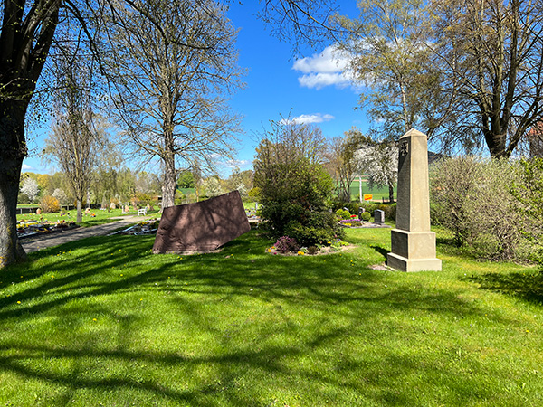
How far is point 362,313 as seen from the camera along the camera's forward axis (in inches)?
161

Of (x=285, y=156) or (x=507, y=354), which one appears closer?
(x=507, y=354)

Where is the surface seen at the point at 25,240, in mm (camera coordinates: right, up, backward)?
(-12005, -1791, -13062)

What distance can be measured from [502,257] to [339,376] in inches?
271

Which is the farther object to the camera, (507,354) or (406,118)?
(406,118)

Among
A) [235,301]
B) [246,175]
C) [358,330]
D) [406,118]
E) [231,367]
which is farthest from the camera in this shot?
[246,175]

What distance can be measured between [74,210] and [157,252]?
126 ft

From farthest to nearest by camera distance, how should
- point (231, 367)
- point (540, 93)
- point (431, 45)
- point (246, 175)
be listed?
point (246, 175) → point (431, 45) → point (540, 93) → point (231, 367)

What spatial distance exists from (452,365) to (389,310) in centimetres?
135

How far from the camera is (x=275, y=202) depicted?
10602 mm

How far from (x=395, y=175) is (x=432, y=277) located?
24.5 meters

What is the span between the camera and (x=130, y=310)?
4.23 m

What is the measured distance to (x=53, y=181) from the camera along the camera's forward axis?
1762 inches

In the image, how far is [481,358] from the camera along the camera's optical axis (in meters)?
2.92

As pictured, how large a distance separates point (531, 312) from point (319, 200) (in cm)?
618

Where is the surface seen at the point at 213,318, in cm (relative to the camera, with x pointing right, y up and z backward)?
(-87, -172, -398)

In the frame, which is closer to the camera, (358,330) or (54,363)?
(54,363)

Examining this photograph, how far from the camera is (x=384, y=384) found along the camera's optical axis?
2.54 m

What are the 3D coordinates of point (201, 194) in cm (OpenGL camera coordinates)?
(-1258, 154, -4794)

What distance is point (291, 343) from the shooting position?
3.31 meters

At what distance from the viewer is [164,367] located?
2.83 metres

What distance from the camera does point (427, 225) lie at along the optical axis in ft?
20.6

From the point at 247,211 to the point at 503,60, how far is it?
2119 cm
